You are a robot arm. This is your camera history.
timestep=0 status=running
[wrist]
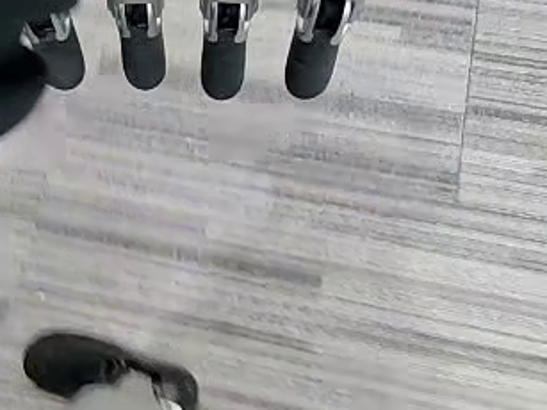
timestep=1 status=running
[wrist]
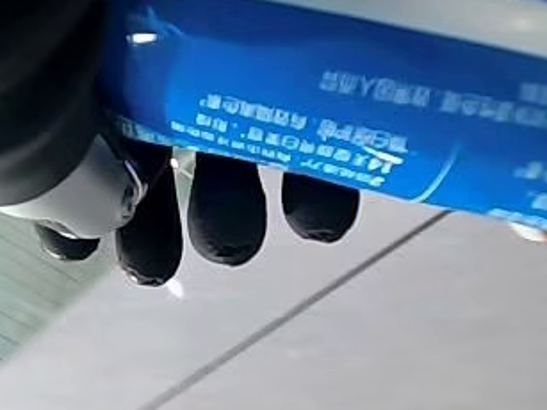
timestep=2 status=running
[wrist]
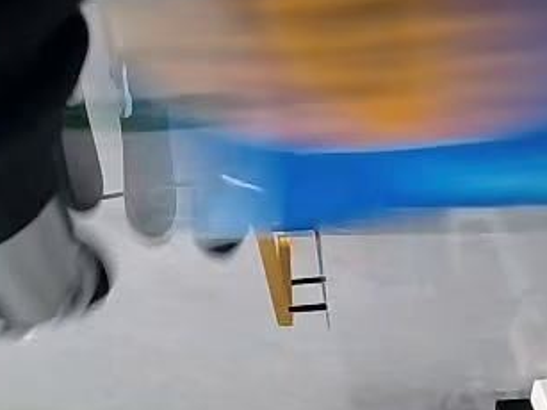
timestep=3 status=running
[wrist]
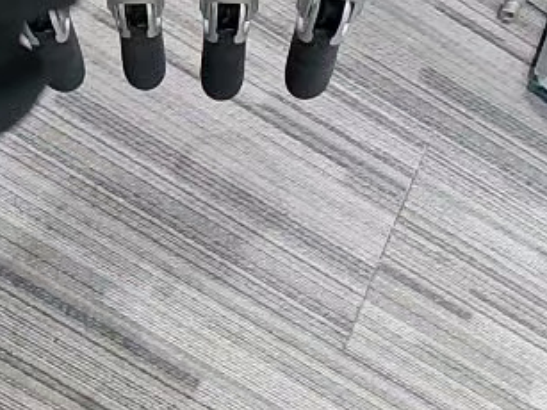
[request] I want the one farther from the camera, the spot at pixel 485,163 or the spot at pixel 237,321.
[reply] spot at pixel 485,163
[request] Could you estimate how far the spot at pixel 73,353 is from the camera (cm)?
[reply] 52
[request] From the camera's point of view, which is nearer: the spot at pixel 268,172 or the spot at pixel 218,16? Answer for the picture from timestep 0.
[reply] spot at pixel 218,16
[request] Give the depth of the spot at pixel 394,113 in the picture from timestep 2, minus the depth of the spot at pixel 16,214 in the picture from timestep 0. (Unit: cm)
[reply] -48
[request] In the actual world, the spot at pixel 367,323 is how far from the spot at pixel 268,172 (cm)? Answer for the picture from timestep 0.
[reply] 19
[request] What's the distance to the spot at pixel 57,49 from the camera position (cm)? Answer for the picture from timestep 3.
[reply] 15
